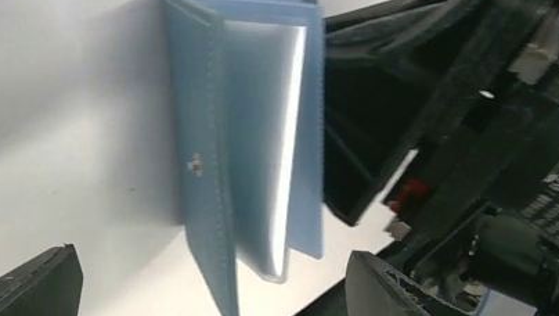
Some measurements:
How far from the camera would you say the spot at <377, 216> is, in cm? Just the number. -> 38.6
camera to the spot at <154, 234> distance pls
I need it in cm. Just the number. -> 25.3
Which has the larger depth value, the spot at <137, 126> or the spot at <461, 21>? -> spot at <137, 126>
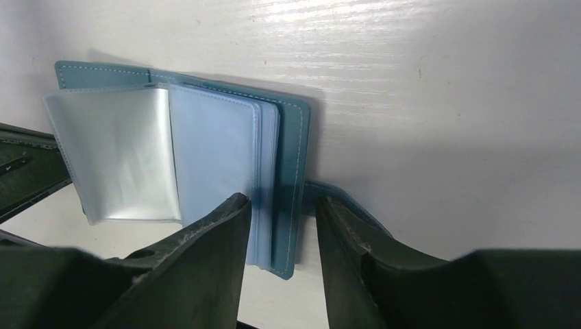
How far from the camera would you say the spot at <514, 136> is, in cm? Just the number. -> 10.8
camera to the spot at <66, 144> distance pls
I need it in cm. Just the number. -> 15.1
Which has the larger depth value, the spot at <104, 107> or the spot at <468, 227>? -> spot at <104, 107>
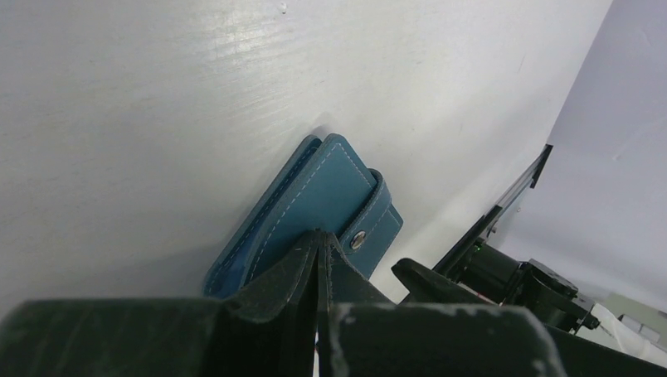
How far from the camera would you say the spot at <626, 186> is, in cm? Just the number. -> 58.7
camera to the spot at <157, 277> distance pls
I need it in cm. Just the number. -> 11.0
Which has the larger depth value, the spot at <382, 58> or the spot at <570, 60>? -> spot at <570, 60>
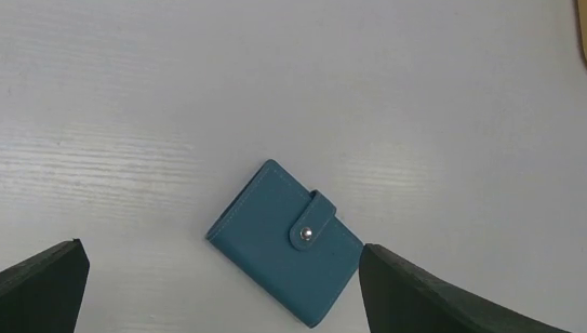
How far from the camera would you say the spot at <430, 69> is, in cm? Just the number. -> 42.3
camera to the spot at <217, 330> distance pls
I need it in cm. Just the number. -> 32.4
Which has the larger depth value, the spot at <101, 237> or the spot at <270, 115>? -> spot at <270, 115>
